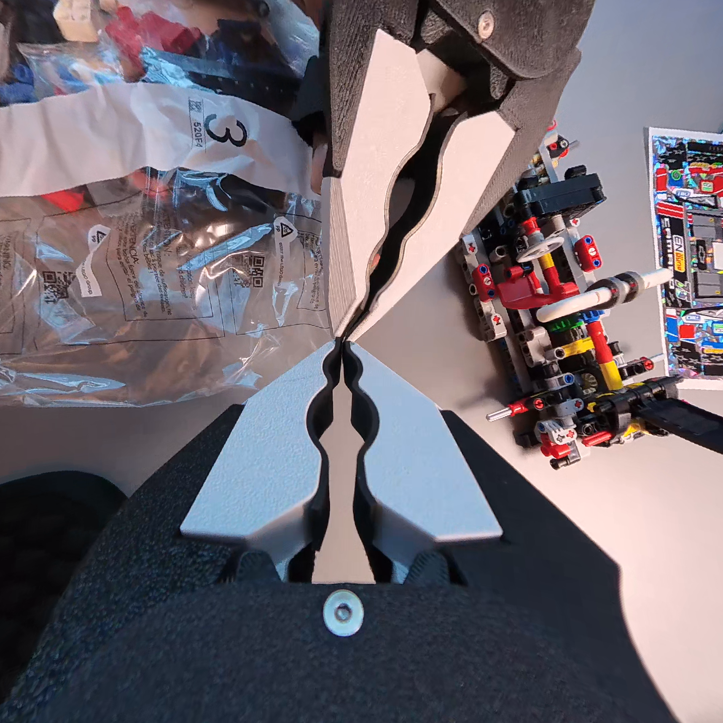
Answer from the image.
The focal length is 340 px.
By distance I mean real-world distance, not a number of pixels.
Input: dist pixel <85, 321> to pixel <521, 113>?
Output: around 211 millimeters
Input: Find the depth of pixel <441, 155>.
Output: around 127 millimeters
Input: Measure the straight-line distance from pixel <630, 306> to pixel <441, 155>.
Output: around 217 millimeters
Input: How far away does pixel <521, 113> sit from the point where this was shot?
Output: around 132 millimeters
